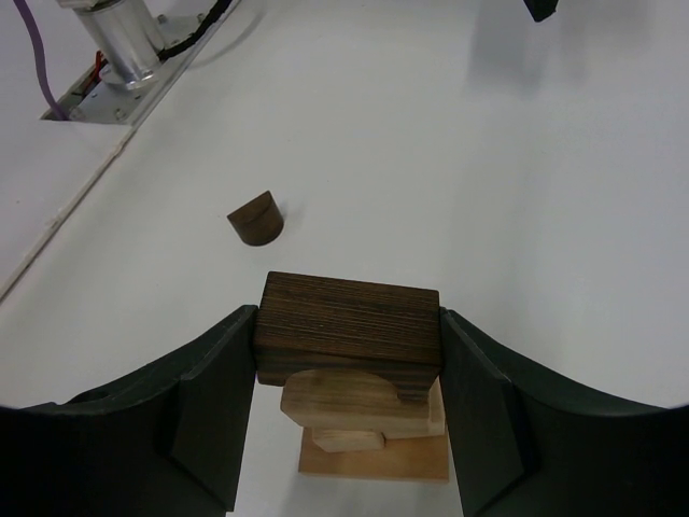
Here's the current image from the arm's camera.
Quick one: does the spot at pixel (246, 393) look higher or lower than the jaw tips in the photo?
Lower

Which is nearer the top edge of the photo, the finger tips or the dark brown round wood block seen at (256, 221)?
The dark brown round wood block seen at (256, 221)

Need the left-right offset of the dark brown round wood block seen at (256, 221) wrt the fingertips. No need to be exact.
Left by 6 cm

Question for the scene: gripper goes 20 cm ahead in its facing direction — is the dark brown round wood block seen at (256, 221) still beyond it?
No

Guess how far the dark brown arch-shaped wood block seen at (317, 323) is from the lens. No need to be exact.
Approximately 13 cm

